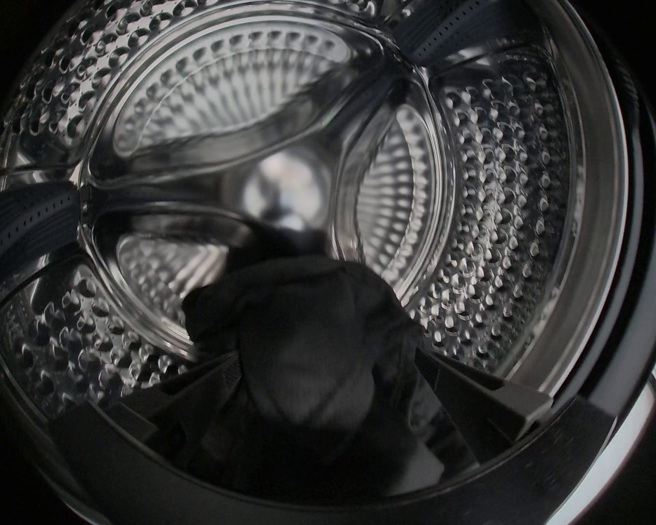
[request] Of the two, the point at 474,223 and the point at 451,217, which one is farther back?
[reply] the point at 451,217
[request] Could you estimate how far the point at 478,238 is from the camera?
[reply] 20.9 centimeters
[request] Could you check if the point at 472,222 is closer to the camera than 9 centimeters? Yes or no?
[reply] no
